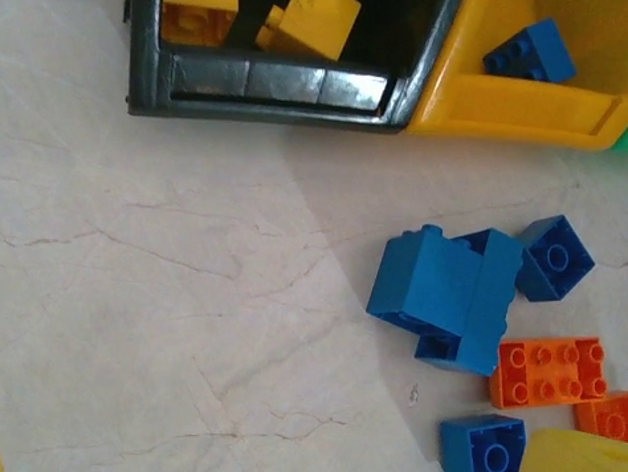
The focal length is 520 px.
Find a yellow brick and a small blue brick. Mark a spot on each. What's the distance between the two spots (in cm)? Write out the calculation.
Yellow brick: at (314, 24), depth ≈ 21.9 cm
Small blue brick: at (557, 259), depth ≈ 26.1 cm
Gap in the image plane ≈ 16.1 cm
Depth gap = 26.1 - 21.9 = 4.2 cm
Straight-line distance = √(gap in the image plane² + depth gap²) = √(16.1² + 4.2²) = 16.6 cm
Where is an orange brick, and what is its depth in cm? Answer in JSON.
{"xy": [612, 418], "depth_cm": 26.8}
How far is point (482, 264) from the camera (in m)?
0.23
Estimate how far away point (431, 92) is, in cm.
21.7
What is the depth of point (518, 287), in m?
0.27
